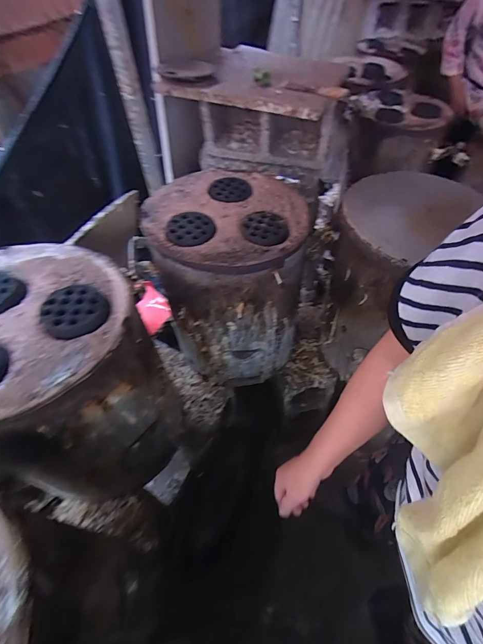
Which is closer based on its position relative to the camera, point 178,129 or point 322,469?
point 322,469

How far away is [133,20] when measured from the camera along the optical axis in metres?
1.26

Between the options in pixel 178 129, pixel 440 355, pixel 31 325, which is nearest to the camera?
pixel 440 355

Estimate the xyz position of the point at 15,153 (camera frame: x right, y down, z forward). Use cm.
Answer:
(-71.8, -54.3, 124.1)

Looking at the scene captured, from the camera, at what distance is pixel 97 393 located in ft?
1.90

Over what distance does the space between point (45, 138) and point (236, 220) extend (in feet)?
3.04

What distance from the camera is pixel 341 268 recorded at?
0.81 meters

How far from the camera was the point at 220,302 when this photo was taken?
2.492 ft

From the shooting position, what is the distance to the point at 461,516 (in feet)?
0.55

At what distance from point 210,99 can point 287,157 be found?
28.7cm

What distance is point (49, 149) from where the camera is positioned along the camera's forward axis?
132.8 cm

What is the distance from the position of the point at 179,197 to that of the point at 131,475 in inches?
25.69

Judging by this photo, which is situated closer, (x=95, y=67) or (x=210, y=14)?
(x=210, y=14)

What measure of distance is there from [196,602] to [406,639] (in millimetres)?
670

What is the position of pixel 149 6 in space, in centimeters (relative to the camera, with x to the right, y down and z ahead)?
(-21.8, -78.1, 91.7)

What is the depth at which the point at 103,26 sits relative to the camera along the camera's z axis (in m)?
1.00

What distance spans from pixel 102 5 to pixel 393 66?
1.32 meters

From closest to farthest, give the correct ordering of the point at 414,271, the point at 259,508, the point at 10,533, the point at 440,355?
the point at 440,355
the point at 414,271
the point at 10,533
the point at 259,508

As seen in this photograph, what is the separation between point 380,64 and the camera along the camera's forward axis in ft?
5.19

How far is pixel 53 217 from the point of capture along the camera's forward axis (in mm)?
1474

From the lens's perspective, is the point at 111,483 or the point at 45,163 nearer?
the point at 111,483

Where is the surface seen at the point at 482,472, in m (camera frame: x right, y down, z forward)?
(0.119, 0.075, 0.153)

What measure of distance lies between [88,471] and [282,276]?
1.832ft
